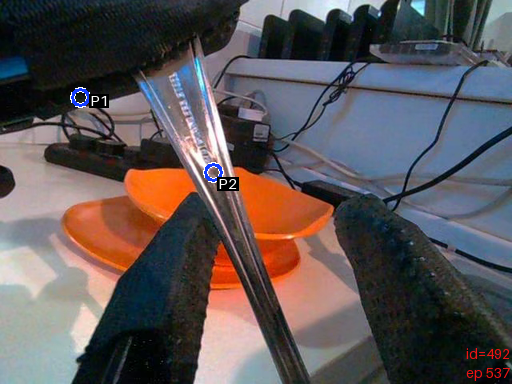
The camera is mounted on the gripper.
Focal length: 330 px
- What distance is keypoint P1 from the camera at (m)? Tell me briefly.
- Depth: 0.086 metres.
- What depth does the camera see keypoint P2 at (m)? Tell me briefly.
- I'd estimate 0.083 metres.
